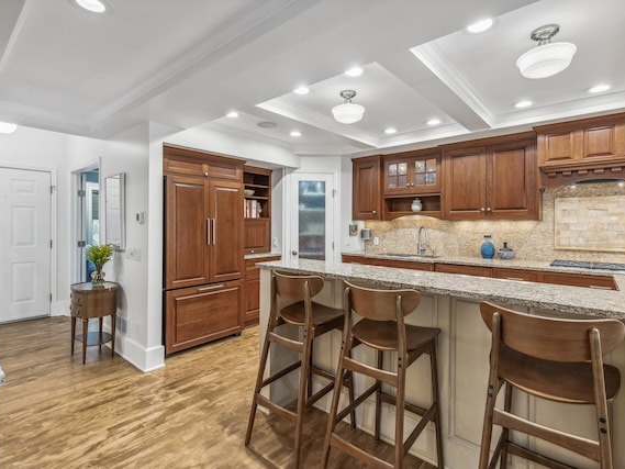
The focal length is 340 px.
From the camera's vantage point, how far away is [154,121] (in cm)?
330

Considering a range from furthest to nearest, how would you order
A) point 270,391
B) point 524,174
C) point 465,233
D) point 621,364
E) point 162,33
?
point 465,233 > point 524,174 > point 270,391 > point 162,33 > point 621,364

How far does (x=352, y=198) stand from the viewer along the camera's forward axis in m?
5.35

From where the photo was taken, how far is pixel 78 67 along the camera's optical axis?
2539mm

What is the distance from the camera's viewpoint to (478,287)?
164 cm

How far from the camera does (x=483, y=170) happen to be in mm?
4113

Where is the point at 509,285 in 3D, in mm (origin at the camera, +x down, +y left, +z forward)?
(261, -1019, 1731)

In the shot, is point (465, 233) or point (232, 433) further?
point (465, 233)

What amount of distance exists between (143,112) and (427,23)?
97.4 inches

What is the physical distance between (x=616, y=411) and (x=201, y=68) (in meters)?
2.80

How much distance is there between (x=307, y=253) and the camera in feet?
16.9

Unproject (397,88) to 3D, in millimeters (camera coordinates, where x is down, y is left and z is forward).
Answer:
(-1310, -762, 3037)

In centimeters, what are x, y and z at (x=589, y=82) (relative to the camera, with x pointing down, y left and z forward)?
(-128, -235, 280)

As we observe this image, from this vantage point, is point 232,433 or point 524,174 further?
point 524,174

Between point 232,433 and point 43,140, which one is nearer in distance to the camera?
point 232,433

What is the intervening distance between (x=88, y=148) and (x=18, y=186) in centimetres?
125

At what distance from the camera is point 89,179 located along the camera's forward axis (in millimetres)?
5505

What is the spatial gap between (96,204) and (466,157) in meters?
5.48

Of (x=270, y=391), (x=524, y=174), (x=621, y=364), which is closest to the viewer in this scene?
(x=621, y=364)

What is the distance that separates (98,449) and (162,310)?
1.49m

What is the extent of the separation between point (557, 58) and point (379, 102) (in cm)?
166

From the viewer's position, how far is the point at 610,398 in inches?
45.6

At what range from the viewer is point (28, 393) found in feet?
9.52
